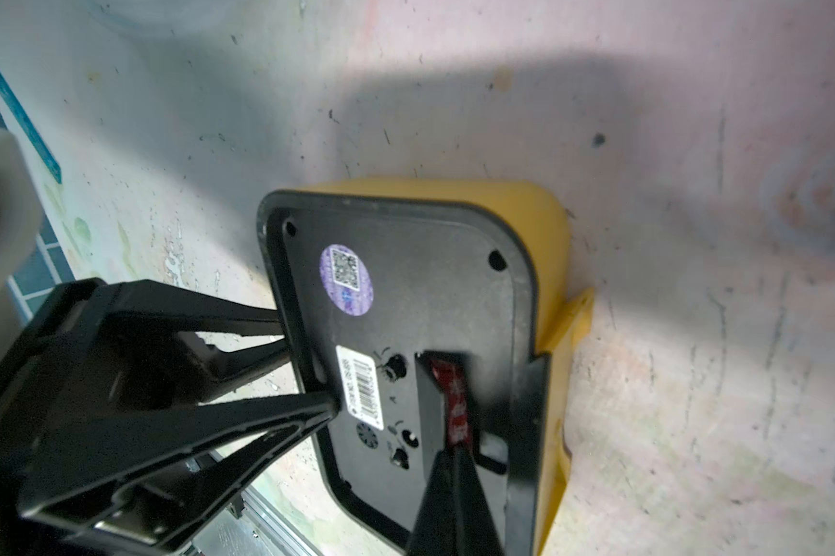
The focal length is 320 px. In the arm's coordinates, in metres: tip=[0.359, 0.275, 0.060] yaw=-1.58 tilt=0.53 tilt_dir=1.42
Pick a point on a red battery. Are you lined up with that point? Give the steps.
Red battery: pixel (451, 403)
Going straight down, the gripper lands at: (504, 369)
Gap right in the image ≈ 0.000 m
Gap up in the image ≈ 0.018 m (measured in the arm's xy plane; from this camera angle, the point appears below the landing spot)
Image right, in the arm's axes = (cos(yaw), sin(yaw)) = (cos(-1.58), sin(-1.58)) = (-0.009, -1.000)
Image up, in the arm's axes = (-sin(yaw), cos(yaw)) = (1.000, -0.009)
Move = gap right × image right + gap up × image up = 0.000 × (-0.009, -1.000) + 0.018 × (1.000, -0.009) = (0.018, 0.000) m
Goal = tip + move = (0.359, 0.275) + (0.018, 0.000) = (0.377, 0.275) m
Length of the move = √(0.018² + 0.000²) = 0.018 m
Lined up (within 0.02 m)? 0.018 < 0.02, so yes
